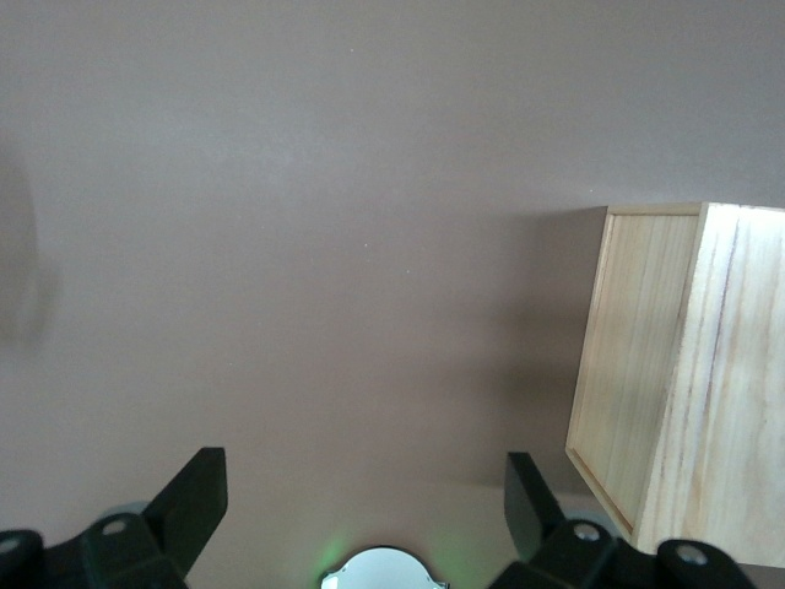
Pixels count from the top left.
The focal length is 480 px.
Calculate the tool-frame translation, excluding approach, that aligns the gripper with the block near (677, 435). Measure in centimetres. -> It's 27.5 cm right and 9.0 cm down.
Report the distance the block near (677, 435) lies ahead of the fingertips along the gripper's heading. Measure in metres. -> Roughly 0.274 m.
